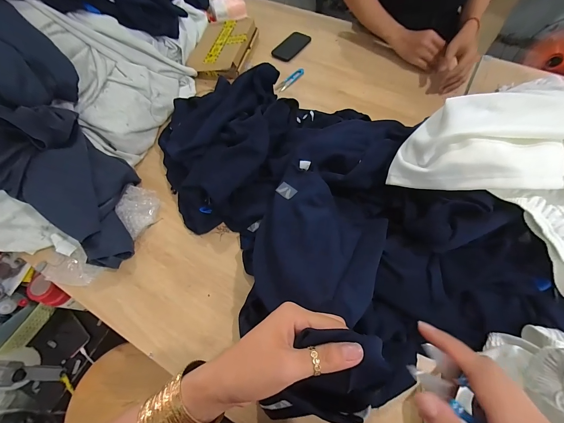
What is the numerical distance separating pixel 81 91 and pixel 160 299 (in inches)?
21.36

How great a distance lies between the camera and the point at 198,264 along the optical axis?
598 mm

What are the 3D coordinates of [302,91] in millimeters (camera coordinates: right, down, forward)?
(66, -376, 845)

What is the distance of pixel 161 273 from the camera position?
58.6 cm

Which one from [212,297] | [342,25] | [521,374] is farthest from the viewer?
[342,25]

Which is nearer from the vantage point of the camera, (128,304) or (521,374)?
(521,374)

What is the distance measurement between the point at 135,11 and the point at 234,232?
68.4cm

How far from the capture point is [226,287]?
572mm

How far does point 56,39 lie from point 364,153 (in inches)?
30.32

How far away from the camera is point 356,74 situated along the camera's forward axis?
0.85m

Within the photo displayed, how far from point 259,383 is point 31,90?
31.07 inches

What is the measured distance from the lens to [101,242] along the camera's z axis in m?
0.57

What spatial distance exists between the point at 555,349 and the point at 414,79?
0.77 metres

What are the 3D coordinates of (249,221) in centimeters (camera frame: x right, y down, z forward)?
(-7.4, 2.3, 60.8)

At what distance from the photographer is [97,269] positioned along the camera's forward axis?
1.931 ft

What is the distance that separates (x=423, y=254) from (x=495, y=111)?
28.1 centimetres

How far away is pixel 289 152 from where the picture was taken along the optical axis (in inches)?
24.63

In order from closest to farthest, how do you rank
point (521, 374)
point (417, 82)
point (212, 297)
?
point (521, 374) → point (212, 297) → point (417, 82)

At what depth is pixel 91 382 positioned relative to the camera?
64.5 centimetres

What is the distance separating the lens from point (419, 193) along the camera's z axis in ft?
1.60

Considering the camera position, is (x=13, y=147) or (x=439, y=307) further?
(x=13, y=147)

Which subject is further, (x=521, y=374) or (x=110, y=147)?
(x=110, y=147)

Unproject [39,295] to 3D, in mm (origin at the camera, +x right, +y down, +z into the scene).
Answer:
(-663, 229, 739)
